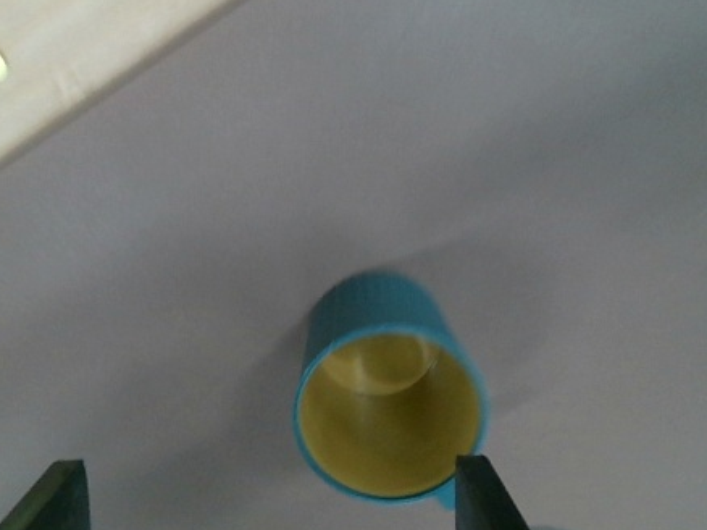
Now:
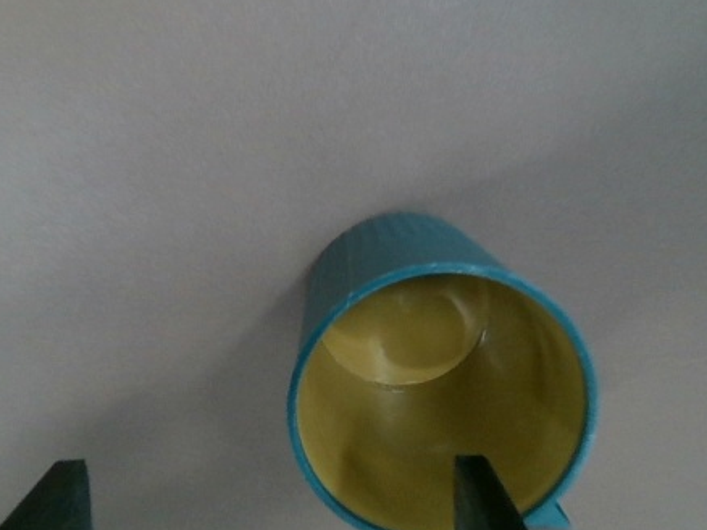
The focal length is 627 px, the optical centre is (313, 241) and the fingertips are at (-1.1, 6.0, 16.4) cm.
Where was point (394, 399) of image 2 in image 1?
[369, 404]
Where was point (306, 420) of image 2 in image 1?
[304, 417]
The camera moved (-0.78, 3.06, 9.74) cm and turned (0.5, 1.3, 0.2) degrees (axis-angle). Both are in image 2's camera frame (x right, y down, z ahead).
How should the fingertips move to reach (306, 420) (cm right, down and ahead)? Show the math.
Same point in image 1: (304, 417)
Lens distortion: small, but the shift is too small to rely on once the turn is undone
Estimated depth ≈ 18.7 cm
Right of the camera = (x - centre x) × depth / focal length = (306 - 313) × 18.7 / 627 = -0.2 cm
Down from the camera = (y - centre y) × depth / focal length = (420 - 241) × 18.7 / 627 = 5.3 cm
From the fingertips = (right, down, depth) - fingertips = (-0.2, 5.3, 18.7) - (-1.1, 6.0, 16.4) = (0.9, -0.7, 2.3) cm
Would the fingertips close on that exact spot? no
